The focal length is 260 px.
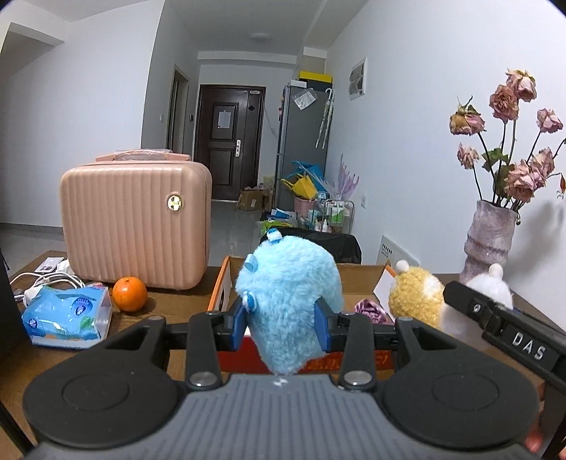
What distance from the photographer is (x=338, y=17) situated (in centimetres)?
201.5

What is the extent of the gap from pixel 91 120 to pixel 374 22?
2828 millimetres

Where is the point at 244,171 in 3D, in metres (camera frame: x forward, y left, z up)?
(4.587, 0.655, 1.168)

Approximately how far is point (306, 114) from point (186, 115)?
2.014 metres

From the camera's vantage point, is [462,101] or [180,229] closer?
[180,229]

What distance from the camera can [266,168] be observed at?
15.140 ft

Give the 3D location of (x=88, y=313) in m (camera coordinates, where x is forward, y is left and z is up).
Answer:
(0.281, 0.265, -0.105)

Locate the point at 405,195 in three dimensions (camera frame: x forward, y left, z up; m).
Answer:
(1.321, -0.674, 0.225)

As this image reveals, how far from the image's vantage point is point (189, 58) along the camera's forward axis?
3133 mm

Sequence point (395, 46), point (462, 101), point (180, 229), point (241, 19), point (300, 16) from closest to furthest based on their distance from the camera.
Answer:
1. point (180, 229)
2. point (462, 101)
3. point (395, 46)
4. point (300, 16)
5. point (241, 19)

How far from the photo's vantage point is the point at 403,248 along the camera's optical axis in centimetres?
131.6

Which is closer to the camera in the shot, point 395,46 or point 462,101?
point 462,101

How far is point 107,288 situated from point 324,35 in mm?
3455

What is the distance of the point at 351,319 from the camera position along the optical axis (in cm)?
10.1

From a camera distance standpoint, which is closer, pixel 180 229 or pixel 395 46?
pixel 180 229

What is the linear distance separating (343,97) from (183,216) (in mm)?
2472

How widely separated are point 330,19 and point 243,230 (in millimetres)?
2745

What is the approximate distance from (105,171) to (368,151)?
179.6 centimetres

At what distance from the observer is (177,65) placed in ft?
8.994

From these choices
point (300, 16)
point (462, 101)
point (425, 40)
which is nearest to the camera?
point (462, 101)

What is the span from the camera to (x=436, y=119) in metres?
1.005

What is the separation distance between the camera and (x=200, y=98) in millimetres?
4052

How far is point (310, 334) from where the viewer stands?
13.1cm
